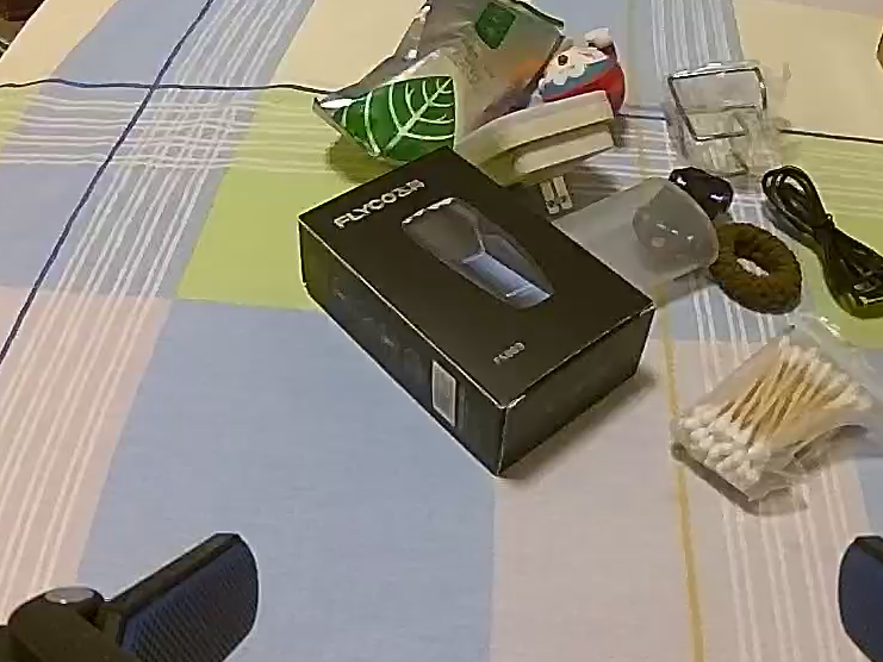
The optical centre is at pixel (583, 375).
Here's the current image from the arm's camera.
> Output the position of the leaf-print pouch relative to the camera: x, y, z in meters, axes x right, y down, z forward.
(-0.075, -0.107, 0.435)
